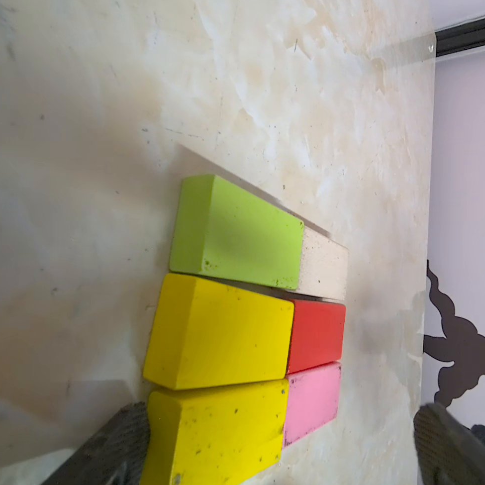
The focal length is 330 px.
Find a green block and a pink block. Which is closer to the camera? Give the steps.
Green block: pixel (238, 239), depth ≈ 10.9 cm
Pink block: pixel (314, 384), depth ≈ 16.0 cm
Depths: 10.9 < 16.0
Closer: green block
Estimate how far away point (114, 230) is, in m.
0.088
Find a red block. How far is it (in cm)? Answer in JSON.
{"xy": [317, 318], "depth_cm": 16.1}
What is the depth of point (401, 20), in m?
0.362
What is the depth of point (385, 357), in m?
0.322
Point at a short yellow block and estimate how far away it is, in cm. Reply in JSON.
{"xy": [218, 428], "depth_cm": 10.4}
